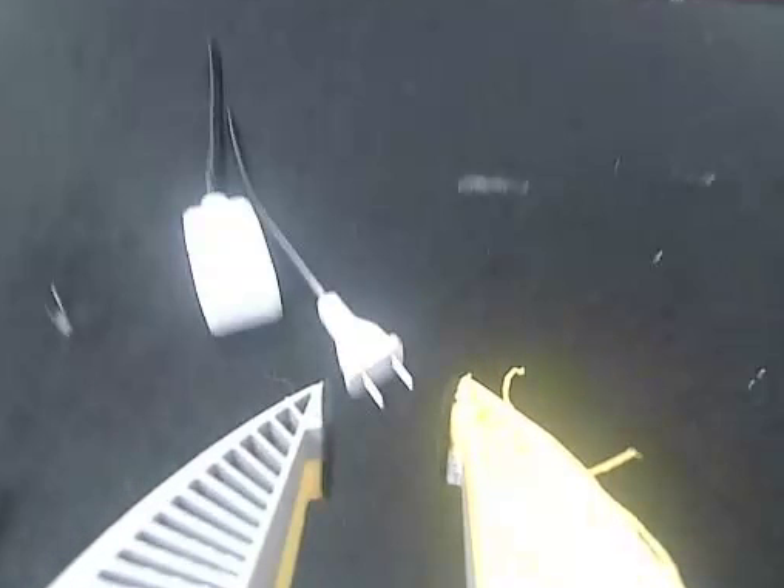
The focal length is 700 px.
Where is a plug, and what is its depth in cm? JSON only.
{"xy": [351, 331], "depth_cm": 29.5}
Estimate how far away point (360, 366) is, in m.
0.285
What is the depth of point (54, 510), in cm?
25.0
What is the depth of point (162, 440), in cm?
26.6
